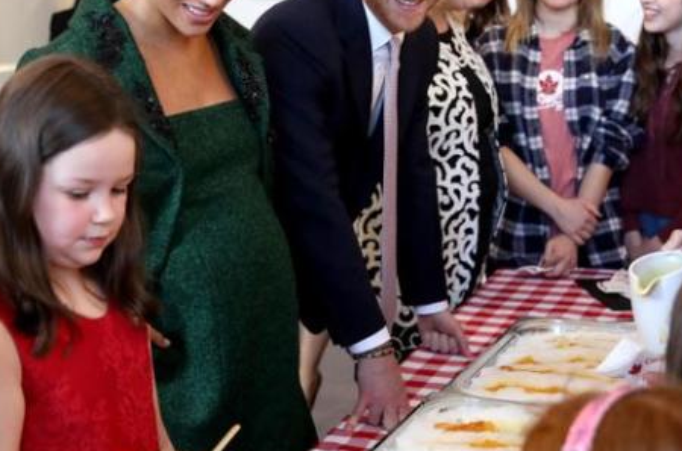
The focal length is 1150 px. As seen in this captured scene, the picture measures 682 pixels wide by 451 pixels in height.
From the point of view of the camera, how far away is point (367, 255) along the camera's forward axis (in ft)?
8.27

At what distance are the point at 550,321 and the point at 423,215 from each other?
41 cm

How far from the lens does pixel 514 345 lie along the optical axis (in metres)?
2.06

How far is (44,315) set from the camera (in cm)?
141

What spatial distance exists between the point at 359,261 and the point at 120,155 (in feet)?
2.30

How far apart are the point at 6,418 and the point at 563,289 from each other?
155 cm

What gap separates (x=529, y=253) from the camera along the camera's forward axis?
3.02 meters

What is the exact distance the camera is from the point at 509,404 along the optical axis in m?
1.73

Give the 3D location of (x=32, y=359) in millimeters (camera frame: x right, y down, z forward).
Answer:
(-368, 161, 1387)

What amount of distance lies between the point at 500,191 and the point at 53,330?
1.62m

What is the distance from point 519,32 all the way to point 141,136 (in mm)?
1613

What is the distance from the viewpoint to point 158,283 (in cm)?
178

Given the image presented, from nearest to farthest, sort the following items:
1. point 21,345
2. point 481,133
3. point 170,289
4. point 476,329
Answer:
point 21,345 < point 170,289 < point 476,329 < point 481,133

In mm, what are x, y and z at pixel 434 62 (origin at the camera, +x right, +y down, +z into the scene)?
(199, -347, 2463)

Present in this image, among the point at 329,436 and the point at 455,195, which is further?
the point at 455,195

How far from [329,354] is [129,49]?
3.09 meters

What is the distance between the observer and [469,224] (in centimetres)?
272

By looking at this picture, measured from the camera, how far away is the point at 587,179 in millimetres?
2973

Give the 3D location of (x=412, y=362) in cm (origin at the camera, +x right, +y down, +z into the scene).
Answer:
(14, 26, 215)

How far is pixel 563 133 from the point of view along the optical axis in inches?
119

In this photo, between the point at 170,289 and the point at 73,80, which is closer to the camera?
the point at 73,80

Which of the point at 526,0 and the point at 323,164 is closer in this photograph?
the point at 323,164

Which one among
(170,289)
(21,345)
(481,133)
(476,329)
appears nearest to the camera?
(21,345)
